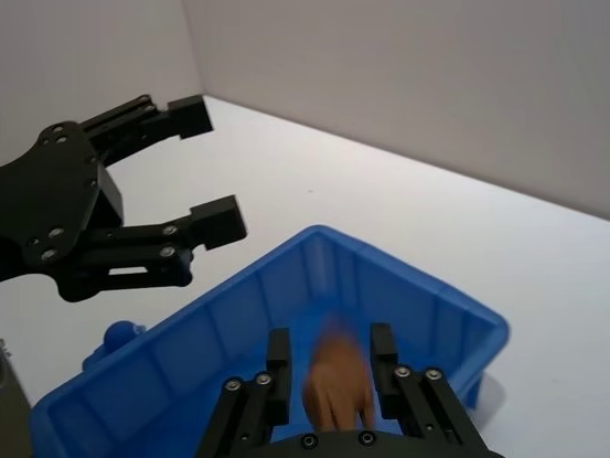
Looking at this photo, what's the depth of pixel (31, 264)?
155mm
Can you estimate how far pixel (392, 389) is from pixel (437, 309)?
168mm
Depth order question: does pixel (30, 95) come after pixel (392, 389) going away from the camera?
Yes
Give the depth of pixel (552, 417) relative to the camera.
285mm
What distance separates pixel (377, 167) from the camera?
584mm
Which is the closer of the two, pixel (210, 453) or pixel (437, 309)?
Pixel (210, 453)
